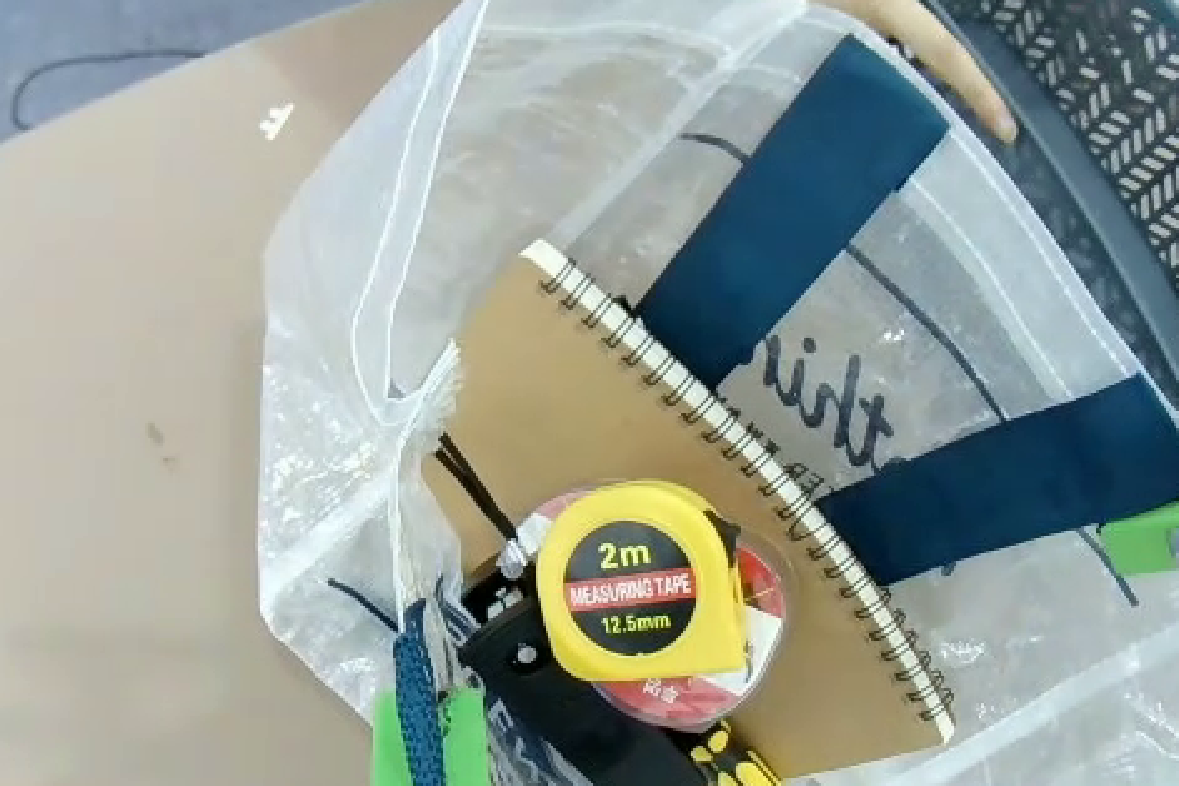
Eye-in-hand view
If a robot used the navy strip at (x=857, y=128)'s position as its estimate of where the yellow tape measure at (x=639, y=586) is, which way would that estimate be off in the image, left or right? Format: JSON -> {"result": "right"}
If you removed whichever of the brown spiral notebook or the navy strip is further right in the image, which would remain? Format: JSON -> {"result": "the brown spiral notebook"}
